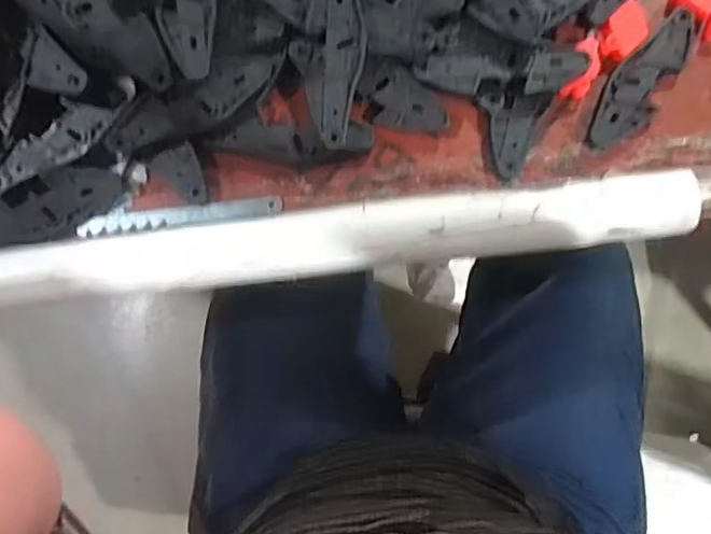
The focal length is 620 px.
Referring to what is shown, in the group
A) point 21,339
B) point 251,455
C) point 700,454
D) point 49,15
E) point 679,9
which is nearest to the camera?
point 49,15

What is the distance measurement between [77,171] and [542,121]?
34.1 cm

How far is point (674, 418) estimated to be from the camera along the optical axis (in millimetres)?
1093

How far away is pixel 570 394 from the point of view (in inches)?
21.32

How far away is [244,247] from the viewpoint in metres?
0.455

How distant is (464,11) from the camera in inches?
17.72

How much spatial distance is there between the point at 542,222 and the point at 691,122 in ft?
0.462

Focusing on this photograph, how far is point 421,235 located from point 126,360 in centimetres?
87.0

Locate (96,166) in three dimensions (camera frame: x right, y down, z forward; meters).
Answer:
(-0.188, -0.073, 0.452)

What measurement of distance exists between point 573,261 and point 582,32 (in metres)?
0.196

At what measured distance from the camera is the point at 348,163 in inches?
18.23

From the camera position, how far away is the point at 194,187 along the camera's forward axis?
45.2cm

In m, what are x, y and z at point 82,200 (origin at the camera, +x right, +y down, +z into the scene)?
(-0.197, -0.048, 0.450)

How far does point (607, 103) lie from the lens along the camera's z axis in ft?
1.516

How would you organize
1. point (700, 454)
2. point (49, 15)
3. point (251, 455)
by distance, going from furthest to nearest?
point (700, 454)
point (251, 455)
point (49, 15)

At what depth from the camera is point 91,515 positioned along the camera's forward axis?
109.2cm

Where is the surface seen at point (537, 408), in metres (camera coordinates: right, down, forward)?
(0.158, 0.123, 0.542)

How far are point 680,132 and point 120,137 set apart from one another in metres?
0.408

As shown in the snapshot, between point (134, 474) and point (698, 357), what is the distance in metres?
1.035

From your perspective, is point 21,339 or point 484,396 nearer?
point 484,396

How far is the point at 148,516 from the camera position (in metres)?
1.102

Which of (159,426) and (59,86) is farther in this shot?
(159,426)

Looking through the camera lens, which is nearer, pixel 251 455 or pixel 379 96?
pixel 379 96
